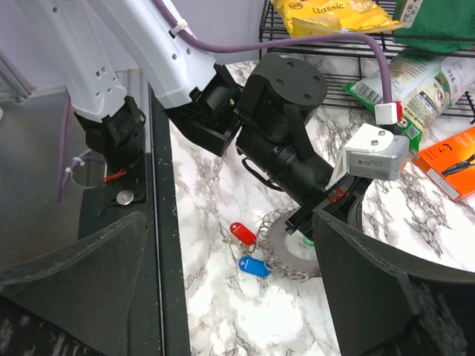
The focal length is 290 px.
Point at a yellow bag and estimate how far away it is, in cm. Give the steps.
Position in the image: (307, 18)
Endpoints: (282, 18), (390, 18)
Size in the image = 390 - 282 = 108 px
Physical size: about 17.0 cm
Distance = focal length * physical size / size in the image = 290 * 17.0 / 108 = 45.6 cm
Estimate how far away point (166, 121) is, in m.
0.614
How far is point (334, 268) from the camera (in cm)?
11.4
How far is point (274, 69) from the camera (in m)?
0.256
